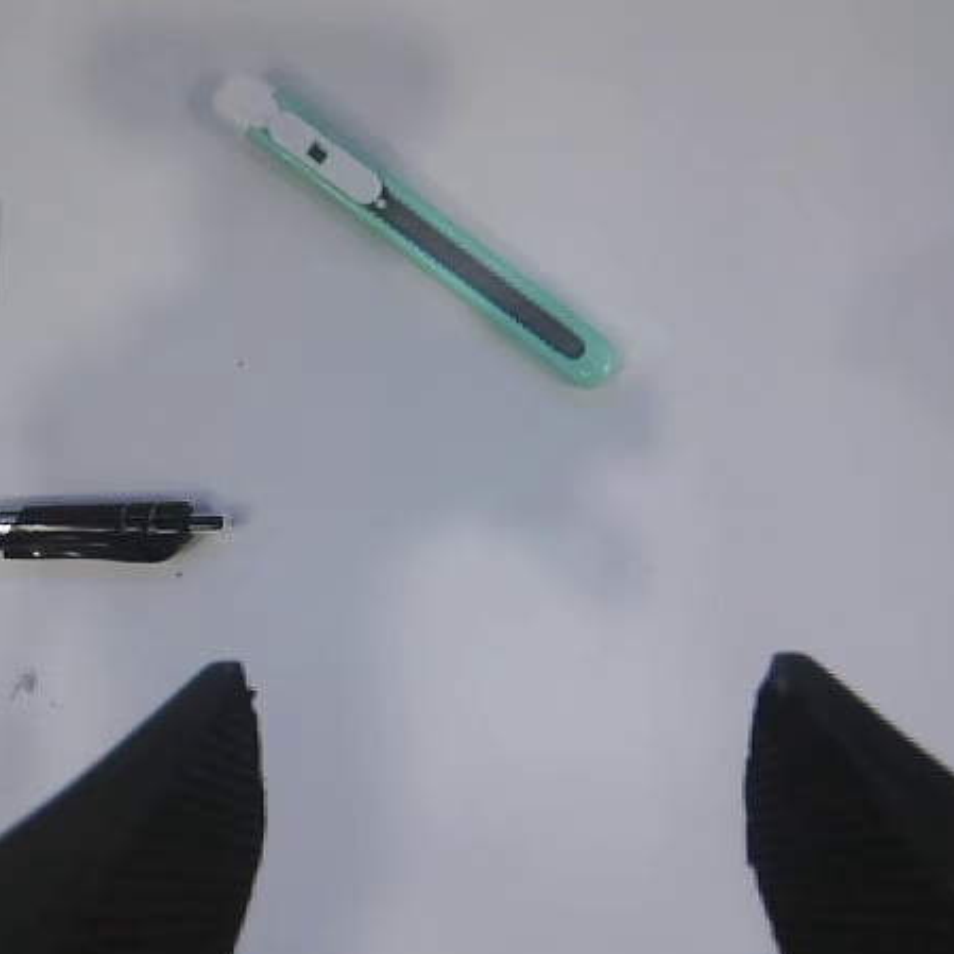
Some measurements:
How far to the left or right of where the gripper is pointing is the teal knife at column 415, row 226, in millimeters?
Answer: Left: 19 mm.
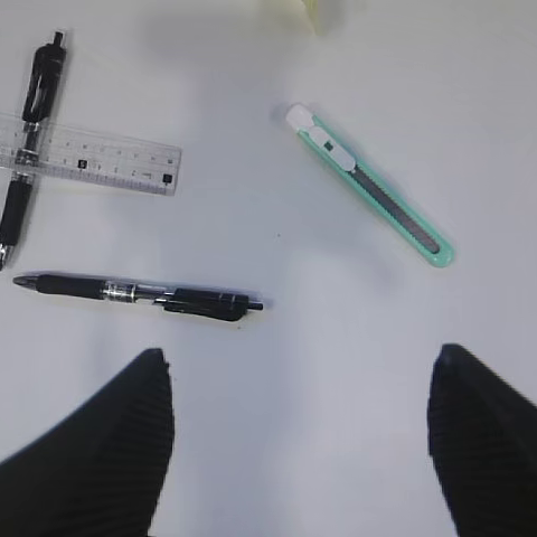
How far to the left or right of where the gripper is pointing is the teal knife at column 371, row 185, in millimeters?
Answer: Right: 47 mm.
